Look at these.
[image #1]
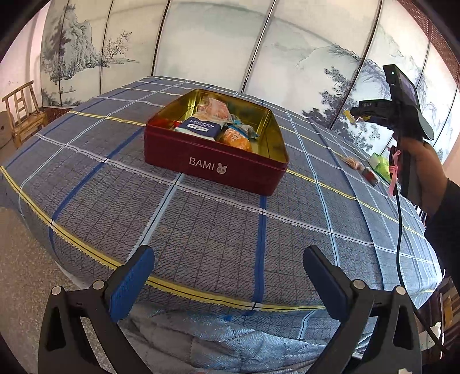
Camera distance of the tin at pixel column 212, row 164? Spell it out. One hundred ninety-five millimetres
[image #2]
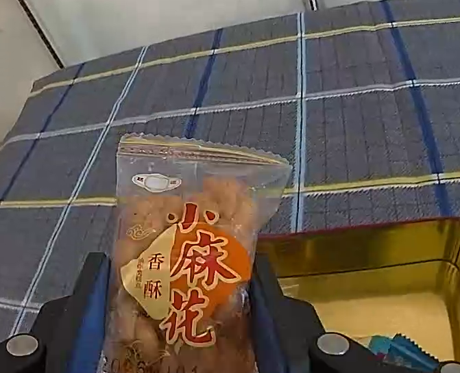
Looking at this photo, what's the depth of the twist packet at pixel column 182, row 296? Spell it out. One hundred millimetres
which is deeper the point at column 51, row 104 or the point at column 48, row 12 The point at column 48, row 12
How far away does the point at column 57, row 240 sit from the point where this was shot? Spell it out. Three hundred forty-four millimetres
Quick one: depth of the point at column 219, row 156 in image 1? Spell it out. One hundred eighty-seven millimetres
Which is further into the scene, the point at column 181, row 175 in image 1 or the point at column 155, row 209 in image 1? The point at column 181, row 175 in image 1
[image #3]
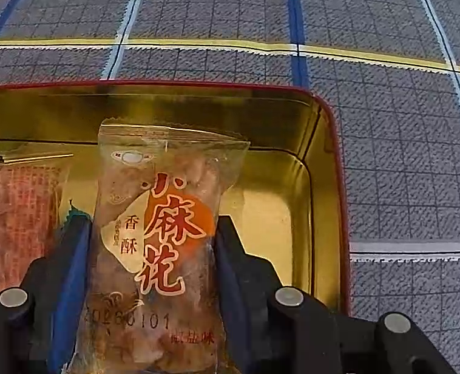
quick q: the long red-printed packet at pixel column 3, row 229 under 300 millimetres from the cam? Yes
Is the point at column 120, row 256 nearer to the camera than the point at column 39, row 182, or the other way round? The point at column 120, row 256
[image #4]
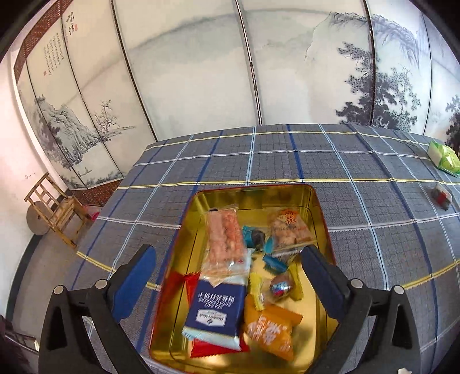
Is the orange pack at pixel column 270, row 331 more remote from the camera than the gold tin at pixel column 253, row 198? No
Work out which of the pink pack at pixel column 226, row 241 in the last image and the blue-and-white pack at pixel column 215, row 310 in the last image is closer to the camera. The blue-and-white pack
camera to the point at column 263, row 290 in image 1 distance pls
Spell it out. One hundred thirty-two millimetres
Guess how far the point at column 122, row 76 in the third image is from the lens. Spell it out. One hundred ninety-two millimetres
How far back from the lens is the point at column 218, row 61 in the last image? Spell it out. Five hundred ten millimetres
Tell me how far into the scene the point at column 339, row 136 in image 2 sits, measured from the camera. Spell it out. Three hundred thirty-one millimetres
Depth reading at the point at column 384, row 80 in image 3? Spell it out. One hundred ninety-three millimetres
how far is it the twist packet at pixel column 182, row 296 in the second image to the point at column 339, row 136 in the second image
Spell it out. Two hundred sixty-one millimetres
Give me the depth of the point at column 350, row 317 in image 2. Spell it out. Two hundred thirty-five millimetres
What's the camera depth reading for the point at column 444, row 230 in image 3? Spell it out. One hundred fifty-eight millimetres
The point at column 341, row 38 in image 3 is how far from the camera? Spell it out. Two hundred four millimetres
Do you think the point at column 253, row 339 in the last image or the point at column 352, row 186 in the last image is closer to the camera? The point at column 253, row 339 in the last image
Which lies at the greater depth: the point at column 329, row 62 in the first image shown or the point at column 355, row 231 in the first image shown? The point at column 329, row 62 in the first image shown
